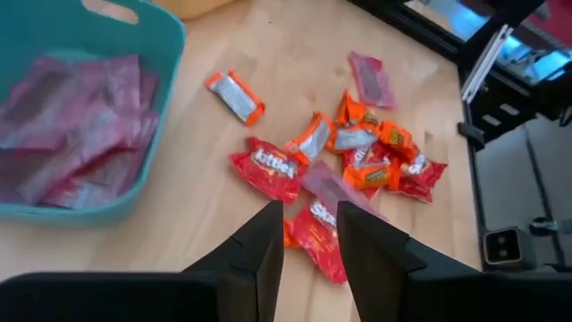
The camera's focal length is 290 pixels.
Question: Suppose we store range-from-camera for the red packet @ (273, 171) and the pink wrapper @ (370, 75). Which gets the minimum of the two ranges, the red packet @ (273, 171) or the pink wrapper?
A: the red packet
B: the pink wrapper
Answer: A

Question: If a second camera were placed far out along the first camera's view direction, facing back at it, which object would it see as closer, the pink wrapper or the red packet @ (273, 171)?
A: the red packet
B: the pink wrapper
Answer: B

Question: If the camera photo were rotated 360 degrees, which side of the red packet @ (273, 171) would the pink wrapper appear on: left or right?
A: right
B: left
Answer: A

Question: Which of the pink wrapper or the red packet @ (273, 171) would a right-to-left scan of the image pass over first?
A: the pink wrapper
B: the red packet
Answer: A

